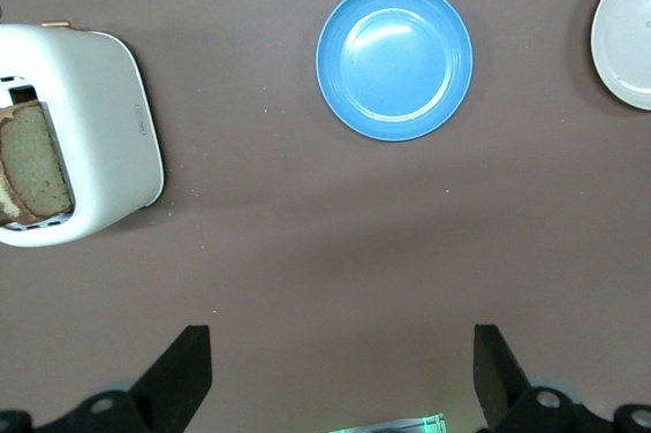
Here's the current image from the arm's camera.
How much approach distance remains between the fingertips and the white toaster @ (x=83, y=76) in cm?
30.3 centimetres.
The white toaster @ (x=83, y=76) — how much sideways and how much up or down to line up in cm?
Left by 28.7 centimetres, up by 12.7 centimetres.
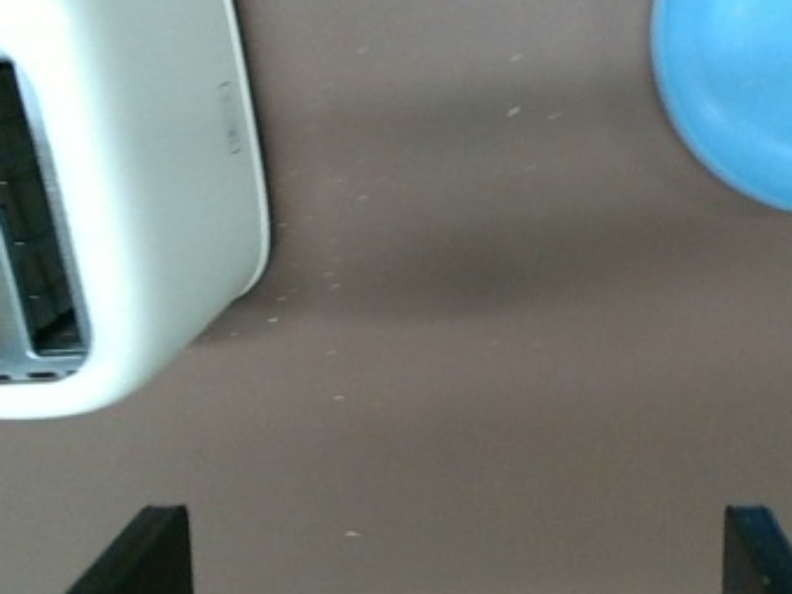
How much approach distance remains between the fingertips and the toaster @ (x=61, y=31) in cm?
19.5 centimetres.
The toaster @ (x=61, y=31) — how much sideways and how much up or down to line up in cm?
Left by 16.8 centimetres, up by 10.4 centimetres.
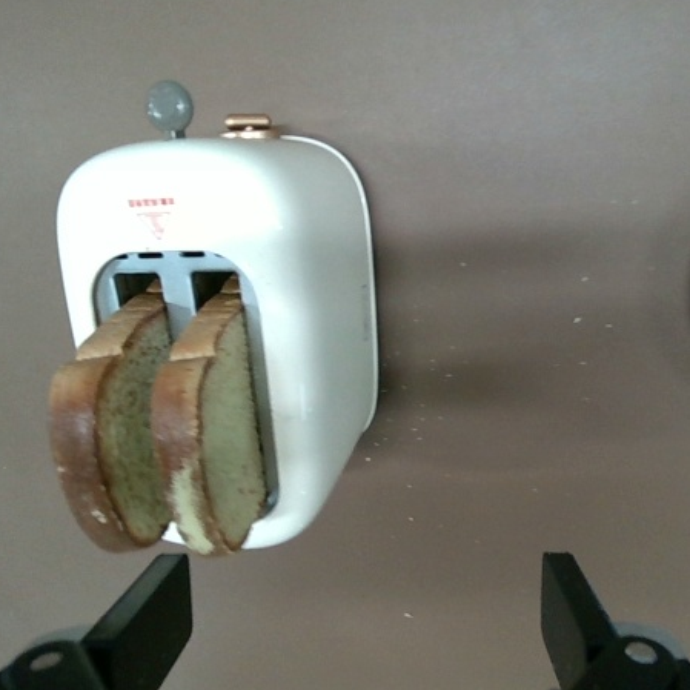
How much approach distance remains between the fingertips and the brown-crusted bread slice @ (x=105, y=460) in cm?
7.9 centimetres.
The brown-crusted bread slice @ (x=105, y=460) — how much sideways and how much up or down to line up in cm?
Left by 11.3 centimetres, up by 0.6 centimetres.
